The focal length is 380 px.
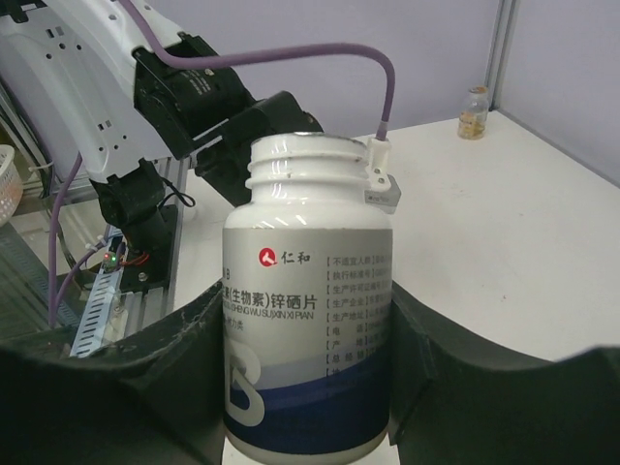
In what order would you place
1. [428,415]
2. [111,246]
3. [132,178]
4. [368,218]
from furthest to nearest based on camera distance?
1. [111,246]
2. [132,178]
3. [368,218]
4. [428,415]

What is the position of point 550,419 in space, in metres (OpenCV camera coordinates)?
(0.028, 0.021, 0.043)

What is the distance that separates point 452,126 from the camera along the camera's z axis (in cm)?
81.6

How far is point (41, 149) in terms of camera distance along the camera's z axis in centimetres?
76.3

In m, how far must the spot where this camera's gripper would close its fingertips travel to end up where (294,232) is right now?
0.061

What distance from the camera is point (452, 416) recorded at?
64 mm

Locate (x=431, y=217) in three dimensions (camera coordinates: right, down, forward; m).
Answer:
(0.187, -0.028, 0.586)

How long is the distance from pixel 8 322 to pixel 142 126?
52.9 cm

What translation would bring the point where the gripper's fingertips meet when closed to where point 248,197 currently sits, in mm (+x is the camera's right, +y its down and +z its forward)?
(-55, -52, 189)

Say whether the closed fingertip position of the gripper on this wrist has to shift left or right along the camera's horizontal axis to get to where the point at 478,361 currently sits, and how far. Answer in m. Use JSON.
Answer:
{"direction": "right", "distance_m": 0.029}

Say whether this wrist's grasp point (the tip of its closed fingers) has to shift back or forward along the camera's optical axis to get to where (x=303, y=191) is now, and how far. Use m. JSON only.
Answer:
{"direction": "back", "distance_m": 0.051}

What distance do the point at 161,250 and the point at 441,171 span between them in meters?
0.499

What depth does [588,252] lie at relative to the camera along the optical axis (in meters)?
0.498

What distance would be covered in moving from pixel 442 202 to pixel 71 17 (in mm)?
528

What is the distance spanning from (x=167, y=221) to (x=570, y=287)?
59.7 cm

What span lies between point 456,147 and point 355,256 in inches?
28.71

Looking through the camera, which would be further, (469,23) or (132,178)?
(469,23)

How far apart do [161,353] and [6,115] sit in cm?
87.5

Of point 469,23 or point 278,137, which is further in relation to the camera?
point 469,23

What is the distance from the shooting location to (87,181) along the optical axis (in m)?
0.787

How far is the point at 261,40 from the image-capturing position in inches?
28.92

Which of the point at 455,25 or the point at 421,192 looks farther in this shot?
the point at 455,25

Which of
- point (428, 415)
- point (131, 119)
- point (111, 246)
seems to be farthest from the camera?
point (131, 119)

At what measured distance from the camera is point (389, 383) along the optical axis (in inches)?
4.36

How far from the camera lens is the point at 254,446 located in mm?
95

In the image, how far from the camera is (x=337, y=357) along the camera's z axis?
0.093 meters

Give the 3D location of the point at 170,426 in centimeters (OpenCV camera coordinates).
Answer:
(-2.7, 3.7, 7.3)
